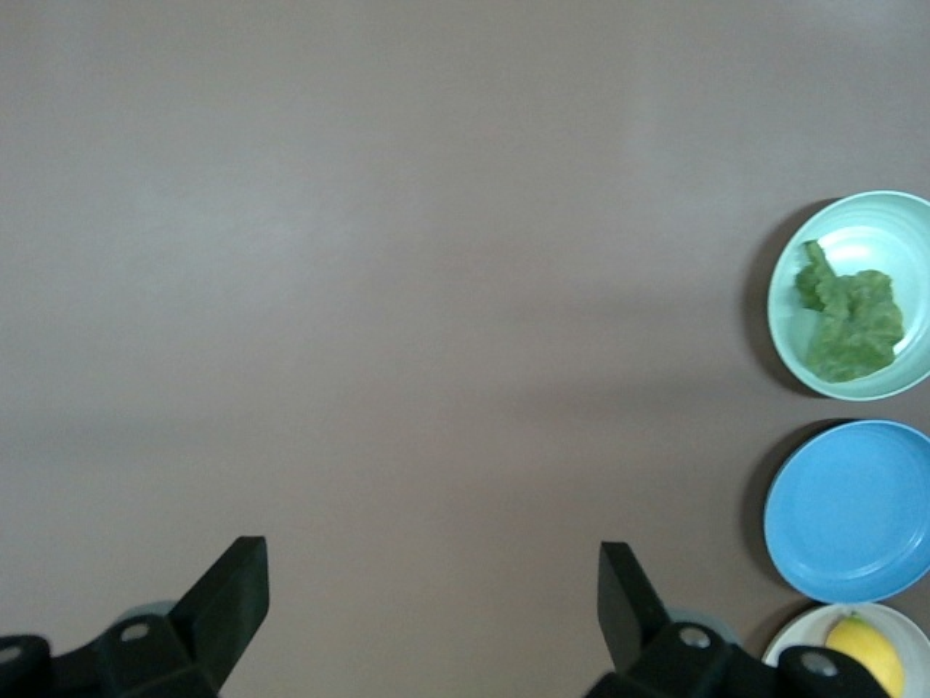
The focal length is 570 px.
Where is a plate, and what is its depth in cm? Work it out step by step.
Pixel: (847, 502)
Endpoints: (847, 423), (847, 602)
Apparent size = 602 - 423 = 179 px
Actual size ≈ 19.0 cm
Distance = focal length × actual size / apparent size = 570 × 19.0 / 179 = 60.5 cm
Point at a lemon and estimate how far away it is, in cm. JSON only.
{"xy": [853, 636], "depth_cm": 57.9}
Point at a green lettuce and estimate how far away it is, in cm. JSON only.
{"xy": [860, 327], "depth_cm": 54.4}
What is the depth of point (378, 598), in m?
0.587
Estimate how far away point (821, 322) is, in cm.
53.5
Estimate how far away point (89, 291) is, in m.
0.528
